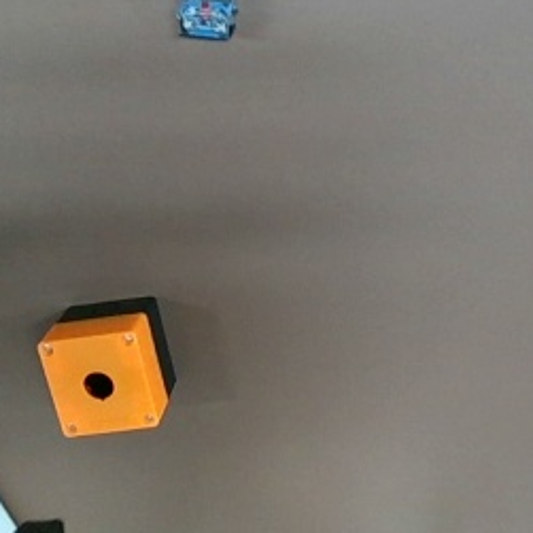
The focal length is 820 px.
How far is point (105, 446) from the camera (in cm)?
67.7
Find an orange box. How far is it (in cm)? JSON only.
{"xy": [107, 355], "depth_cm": 58.0}
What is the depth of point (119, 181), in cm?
60.1
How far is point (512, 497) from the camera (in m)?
0.693
